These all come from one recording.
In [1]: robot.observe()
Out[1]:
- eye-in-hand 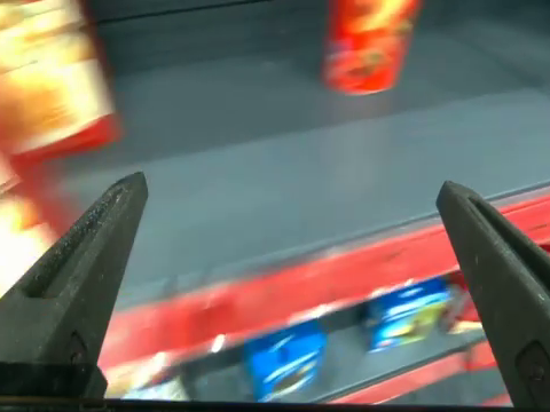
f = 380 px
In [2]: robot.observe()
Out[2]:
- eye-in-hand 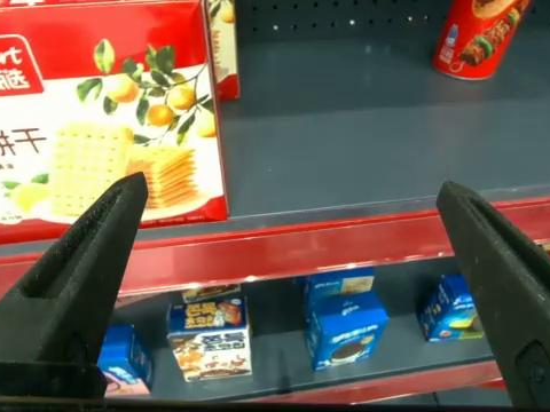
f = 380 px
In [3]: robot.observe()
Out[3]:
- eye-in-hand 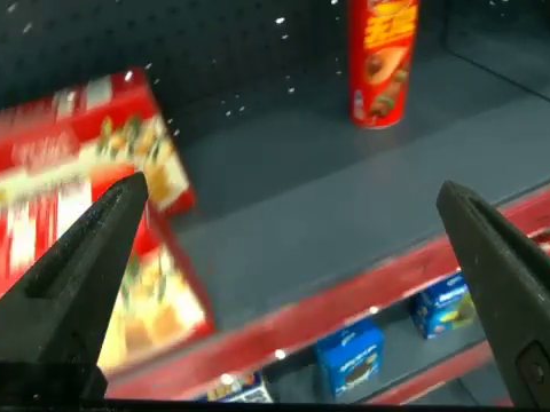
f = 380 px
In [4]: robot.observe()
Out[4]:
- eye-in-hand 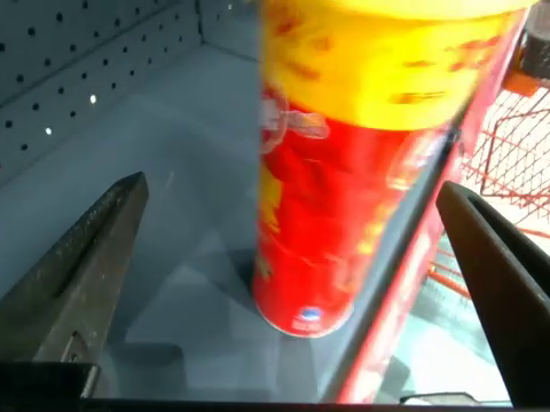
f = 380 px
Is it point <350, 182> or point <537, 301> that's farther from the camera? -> Point <350, 182> is deeper.
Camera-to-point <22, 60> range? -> Around 27 centimetres.
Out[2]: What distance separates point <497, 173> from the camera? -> About 31 centimetres.
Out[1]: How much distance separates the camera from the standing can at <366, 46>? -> It's about 35 centimetres away.
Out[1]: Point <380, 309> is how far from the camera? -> Roughly 53 centimetres from the viewpoint.
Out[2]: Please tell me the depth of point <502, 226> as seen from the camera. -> 10 centimetres from the camera.
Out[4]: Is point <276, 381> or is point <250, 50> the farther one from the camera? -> Farther: point <250, 50>
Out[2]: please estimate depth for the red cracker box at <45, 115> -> Roughly 18 centimetres from the viewpoint.
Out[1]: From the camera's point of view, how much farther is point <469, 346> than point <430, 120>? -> Just about 28 centimetres.
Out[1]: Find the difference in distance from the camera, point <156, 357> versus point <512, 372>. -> 16 centimetres behind.
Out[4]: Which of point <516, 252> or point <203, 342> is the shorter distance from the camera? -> Looks like point <516, 252>.
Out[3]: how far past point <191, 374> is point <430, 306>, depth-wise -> Close to 30 centimetres.
